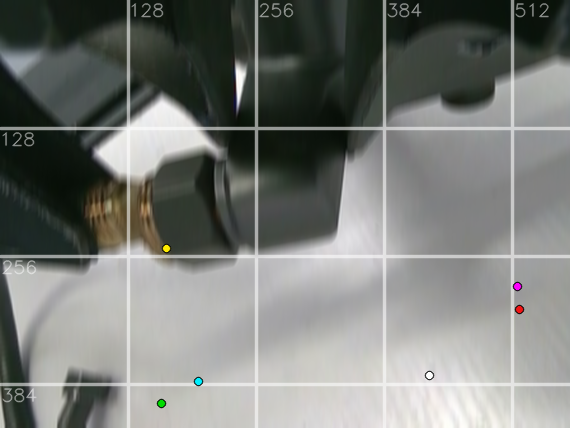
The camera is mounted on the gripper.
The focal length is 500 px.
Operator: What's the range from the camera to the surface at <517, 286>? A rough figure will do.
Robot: 0.19 m from the camera.
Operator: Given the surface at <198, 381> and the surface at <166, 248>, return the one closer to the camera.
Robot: Should be the surface at <166, 248>.
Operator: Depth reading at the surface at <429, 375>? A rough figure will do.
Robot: Roughly 0.20 m from the viewpoint.
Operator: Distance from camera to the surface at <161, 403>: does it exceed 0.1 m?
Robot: Yep
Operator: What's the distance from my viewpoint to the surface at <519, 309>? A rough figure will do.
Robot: The surface at <519, 309> sits about 0.19 m away.
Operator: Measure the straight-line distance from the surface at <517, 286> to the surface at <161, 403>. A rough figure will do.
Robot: Approximately 0.18 m.
